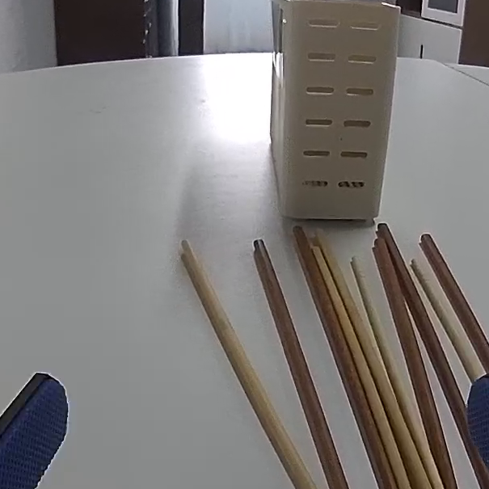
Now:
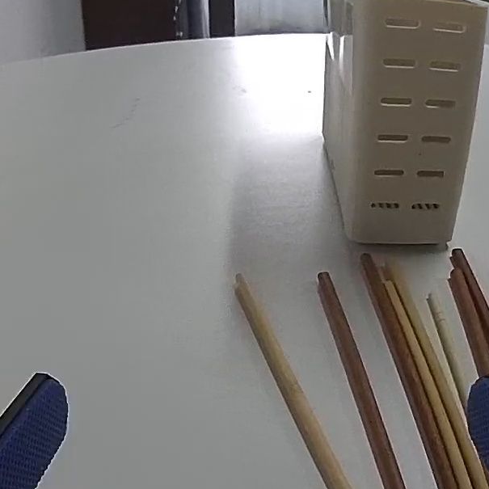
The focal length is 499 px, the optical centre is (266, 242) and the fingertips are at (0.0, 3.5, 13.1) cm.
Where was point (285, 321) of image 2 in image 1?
[224, 281]
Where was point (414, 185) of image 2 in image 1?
[339, 164]
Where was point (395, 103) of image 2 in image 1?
[319, 91]
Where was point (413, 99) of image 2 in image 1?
[335, 88]
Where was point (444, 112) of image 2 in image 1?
[363, 99]
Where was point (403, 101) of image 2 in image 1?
[326, 90]
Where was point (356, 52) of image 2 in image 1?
[286, 50]
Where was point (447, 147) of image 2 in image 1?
[367, 130]
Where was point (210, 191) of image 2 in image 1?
[167, 183]
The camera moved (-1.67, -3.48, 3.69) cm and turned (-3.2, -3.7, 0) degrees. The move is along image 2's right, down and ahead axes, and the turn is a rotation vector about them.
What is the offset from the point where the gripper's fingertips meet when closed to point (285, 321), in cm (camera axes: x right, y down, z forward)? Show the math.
Same point in image 1: (224, 281)
Lens distortion: small
With the camera's turn undone = (224, 281) rotated by (3.2, 3.7, 0) degrees = (256, 253)
Parallax in y = 253 - 321 = -68 px
Pixels from centre = 253 - 242 = 11 px
Depth = (focal length × move down - pixels from centre × move ahead) / parallax = (499 × (-3.48) - 11 × 3.69) / (-68) = (-1736.52 - 40.59) / (-68) = -1777.11 / (-68) = 26.1 cm
Right of the camera = (x - centre x) × depth / focal length = (285 - 266) × 26.1 / 499 = 1.0 cm
Down from the camera = (y - centre y) × depth / focal length = (321 - 242) × 26.1 / 499 = 4.1 cm
Offset = (right, down, depth) - fingertips = (1.0, 4.1, 26.1) - (0.0, 3.5, 13.1) = (1.0, 0.6, 13.0) cm
Would closing now pinch that exact spot? no
